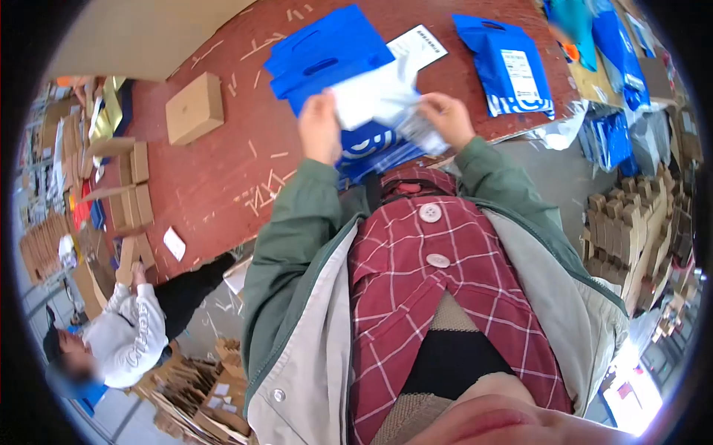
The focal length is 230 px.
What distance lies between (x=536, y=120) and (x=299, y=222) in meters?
0.63

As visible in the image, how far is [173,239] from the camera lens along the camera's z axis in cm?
62.4

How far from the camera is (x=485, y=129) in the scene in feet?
1.57

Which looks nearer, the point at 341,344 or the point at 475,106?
the point at 341,344

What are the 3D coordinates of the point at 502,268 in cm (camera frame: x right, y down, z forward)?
(13.1, 4.5, 18.0)

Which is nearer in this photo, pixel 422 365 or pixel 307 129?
pixel 422 365

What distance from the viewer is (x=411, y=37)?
0.41 metres

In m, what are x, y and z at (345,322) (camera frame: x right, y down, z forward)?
(-0.014, 0.086, 0.178)

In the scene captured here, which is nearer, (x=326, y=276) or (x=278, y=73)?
(x=326, y=276)

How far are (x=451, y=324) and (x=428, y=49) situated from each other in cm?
56.8

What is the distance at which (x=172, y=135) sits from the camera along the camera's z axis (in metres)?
0.47

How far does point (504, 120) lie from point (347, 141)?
15.65 inches

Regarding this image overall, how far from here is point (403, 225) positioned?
25.7 centimetres

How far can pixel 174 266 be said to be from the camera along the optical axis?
0.69 metres

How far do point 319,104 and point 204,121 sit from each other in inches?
14.81

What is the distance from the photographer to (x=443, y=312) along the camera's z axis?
0.17m

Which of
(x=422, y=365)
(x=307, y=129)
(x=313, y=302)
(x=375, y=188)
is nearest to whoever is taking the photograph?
(x=422, y=365)

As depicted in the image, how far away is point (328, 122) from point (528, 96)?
46.8cm

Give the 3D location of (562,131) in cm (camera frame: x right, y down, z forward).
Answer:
(111.2, -49.8, 82.1)

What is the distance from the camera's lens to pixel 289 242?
0.32 m

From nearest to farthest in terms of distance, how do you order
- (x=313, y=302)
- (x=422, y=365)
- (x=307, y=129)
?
(x=422, y=365) < (x=313, y=302) < (x=307, y=129)

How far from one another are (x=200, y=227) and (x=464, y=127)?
78.3 centimetres

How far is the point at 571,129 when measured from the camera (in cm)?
77.7
